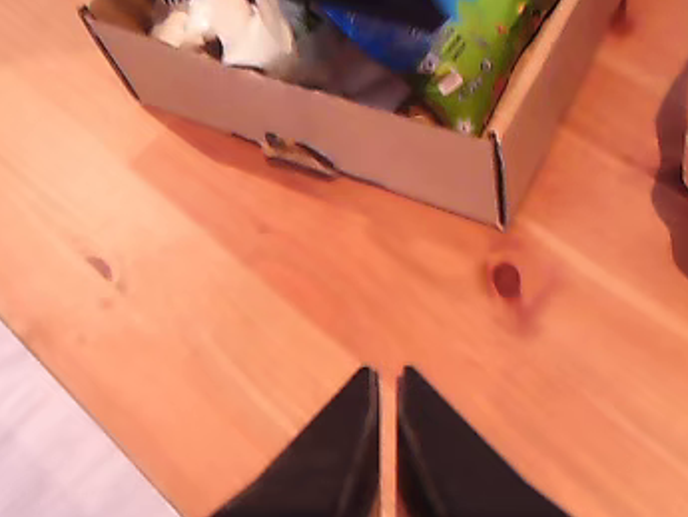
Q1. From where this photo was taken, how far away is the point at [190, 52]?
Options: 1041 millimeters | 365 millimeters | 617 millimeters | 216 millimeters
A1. 365 millimeters

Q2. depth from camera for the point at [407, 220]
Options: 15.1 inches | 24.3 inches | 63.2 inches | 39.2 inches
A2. 15.1 inches

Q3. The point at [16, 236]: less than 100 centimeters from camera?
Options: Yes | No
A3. Yes

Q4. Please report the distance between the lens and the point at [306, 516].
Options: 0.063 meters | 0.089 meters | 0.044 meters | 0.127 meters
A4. 0.089 meters

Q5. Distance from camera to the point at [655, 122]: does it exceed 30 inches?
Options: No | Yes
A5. No

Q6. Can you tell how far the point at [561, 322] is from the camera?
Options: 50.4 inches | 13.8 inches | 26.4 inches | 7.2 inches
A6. 13.8 inches

